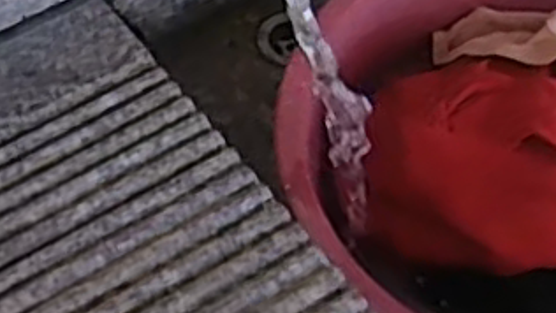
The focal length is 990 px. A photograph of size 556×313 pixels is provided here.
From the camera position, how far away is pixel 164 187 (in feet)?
2.125

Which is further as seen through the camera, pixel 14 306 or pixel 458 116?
pixel 458 116

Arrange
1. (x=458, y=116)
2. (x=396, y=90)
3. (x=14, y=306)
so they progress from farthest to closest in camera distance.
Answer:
(x=396, y=90) → (x=458, y=116) → (x=14, y=306)

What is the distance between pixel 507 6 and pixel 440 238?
0.238 meters

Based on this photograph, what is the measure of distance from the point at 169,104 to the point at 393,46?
0.661 ft

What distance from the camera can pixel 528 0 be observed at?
797mm

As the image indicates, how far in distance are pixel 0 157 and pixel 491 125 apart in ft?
1.077

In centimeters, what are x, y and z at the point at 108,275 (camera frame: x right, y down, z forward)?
(-10.5, 7.3, 60.6)

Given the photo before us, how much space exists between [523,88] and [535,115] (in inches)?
1.17

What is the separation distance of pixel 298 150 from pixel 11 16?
0.248 meters

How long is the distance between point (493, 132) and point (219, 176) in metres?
0.175

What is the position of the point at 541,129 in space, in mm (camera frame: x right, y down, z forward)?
(159, -16, 622)

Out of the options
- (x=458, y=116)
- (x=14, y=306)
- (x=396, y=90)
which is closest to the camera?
(x=14, y=306)

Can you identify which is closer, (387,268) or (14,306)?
(14,306)

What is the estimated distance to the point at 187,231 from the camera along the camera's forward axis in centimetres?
62.4

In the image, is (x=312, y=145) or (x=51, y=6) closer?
(x=312, y=145)

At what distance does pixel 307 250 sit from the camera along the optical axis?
608 millimetres

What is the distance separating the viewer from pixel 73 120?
692mm

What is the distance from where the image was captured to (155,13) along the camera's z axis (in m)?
0.846

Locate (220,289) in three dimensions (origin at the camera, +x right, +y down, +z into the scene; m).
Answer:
(-0.035, 0.080, 0.596)

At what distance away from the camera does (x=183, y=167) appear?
2.157 feet

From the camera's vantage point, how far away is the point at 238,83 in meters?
0.838

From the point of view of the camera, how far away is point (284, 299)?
58.7cm
